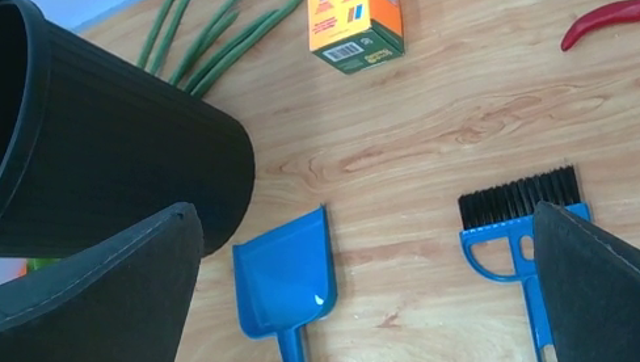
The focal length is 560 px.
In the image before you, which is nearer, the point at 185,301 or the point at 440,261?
the point at 185,301

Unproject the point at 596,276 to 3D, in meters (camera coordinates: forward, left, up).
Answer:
(0.103, -0.052, -0.018)

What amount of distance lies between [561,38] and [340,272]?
298 millimetres

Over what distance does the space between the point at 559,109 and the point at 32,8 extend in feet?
1.44

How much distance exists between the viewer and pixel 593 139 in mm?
436

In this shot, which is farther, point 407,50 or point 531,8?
point 407,50

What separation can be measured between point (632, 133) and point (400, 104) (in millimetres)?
216

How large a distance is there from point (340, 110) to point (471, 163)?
16.3cm

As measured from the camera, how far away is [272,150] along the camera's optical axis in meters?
0.65

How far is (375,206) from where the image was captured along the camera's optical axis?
1.795 feet

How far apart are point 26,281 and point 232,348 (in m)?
0.54

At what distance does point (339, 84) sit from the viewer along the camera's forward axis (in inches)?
23.87

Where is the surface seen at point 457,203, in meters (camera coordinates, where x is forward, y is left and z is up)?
(0.496, -0.123, -0.020)

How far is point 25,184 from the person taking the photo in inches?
16.72

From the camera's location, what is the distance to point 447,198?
1.649 ft

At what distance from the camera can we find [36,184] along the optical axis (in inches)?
16.94

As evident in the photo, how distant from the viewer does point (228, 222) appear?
2.050ft

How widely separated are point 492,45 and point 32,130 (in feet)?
1.27

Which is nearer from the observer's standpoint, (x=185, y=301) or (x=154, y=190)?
(x=185, y=301)

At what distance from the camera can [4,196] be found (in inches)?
16.55

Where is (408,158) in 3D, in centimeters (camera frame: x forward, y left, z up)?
(53.6, -8.6, 2.2)

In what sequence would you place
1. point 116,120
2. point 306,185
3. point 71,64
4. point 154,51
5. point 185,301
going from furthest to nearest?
point 154,51, point 306,185, point 116,120, point 71,64, point 185,301

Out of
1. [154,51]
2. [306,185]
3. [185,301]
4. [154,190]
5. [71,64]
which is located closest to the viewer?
[185,301]
